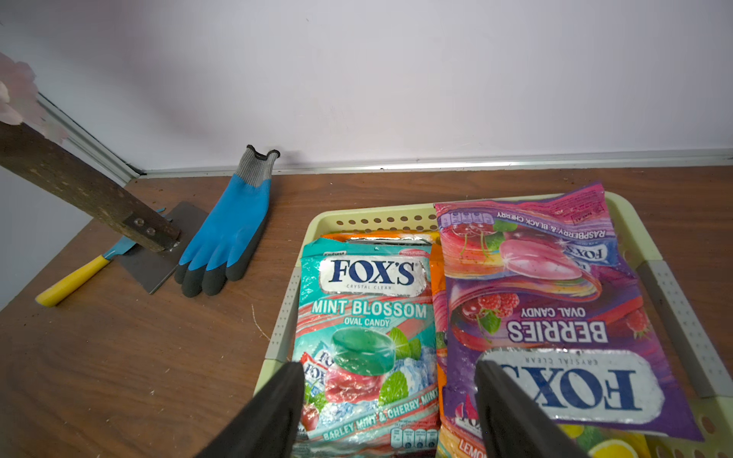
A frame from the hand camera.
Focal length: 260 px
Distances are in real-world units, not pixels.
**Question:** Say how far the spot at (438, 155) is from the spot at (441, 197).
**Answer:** approx. 6.6 centimeters

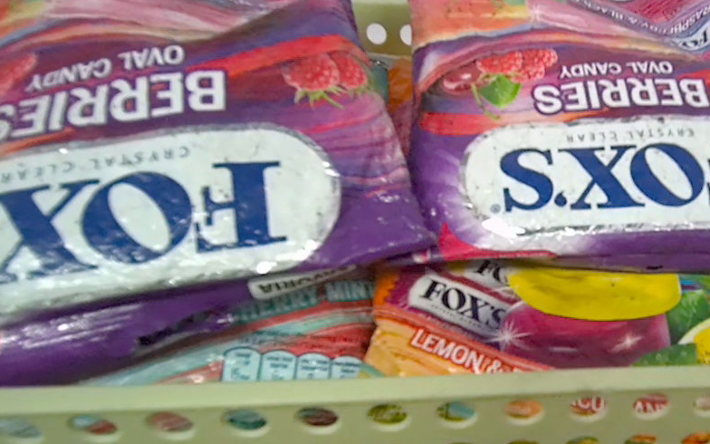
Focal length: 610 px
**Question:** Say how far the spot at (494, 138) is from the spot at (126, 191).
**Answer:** approx. 9.5 centimeters

